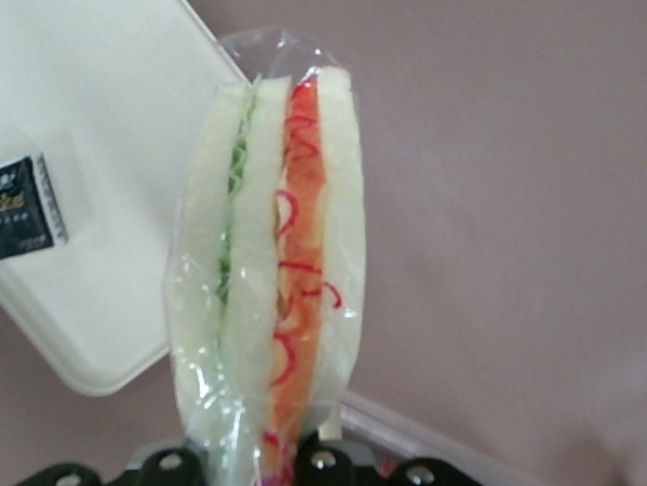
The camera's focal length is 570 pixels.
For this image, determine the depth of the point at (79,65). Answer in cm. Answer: 42.5 centimeters from the camera.
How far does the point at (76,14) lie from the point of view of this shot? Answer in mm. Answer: Its depth is about 418 millimeters.
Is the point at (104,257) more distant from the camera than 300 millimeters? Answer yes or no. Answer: yes
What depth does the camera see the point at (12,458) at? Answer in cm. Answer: Estimated at 48.3 centimeters.
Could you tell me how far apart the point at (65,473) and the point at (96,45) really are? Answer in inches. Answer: 15.4 inches
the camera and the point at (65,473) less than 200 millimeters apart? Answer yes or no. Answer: yes
